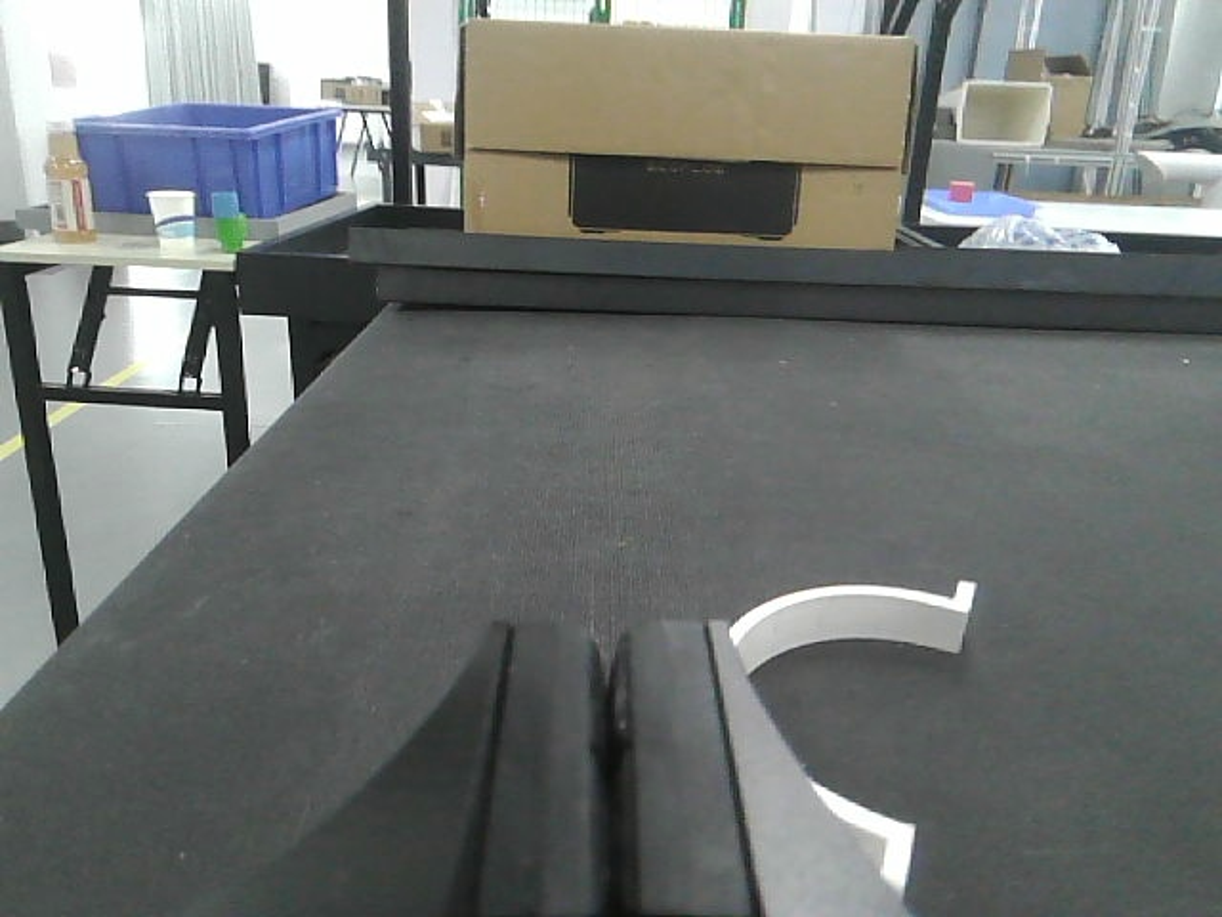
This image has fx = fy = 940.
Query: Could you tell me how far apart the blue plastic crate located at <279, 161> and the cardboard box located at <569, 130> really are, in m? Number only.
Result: 0.826
